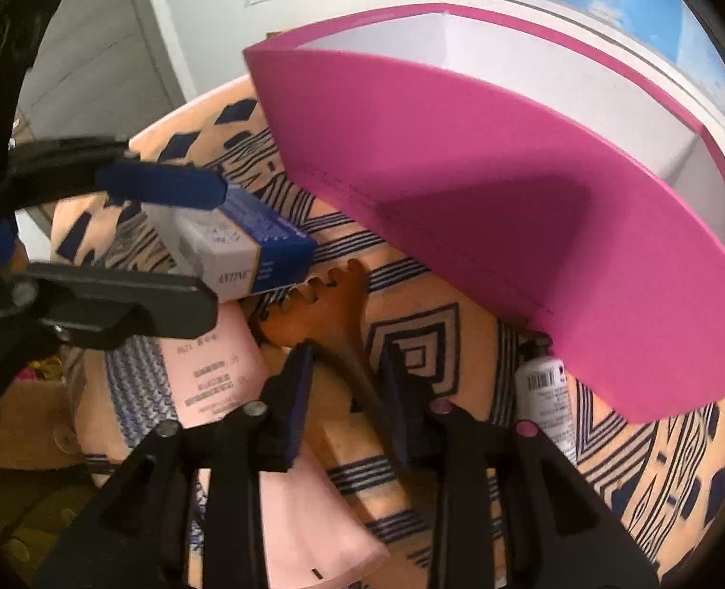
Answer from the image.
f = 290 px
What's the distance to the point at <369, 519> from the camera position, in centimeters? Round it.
9 centimeters
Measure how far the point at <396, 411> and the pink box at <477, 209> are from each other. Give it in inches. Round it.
3 inches
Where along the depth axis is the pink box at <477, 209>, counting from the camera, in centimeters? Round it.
9 centimeters
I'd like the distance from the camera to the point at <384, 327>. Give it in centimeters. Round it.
13 centimeters
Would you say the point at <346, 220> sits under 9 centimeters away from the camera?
no
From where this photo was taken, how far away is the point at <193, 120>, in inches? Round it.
11 inches
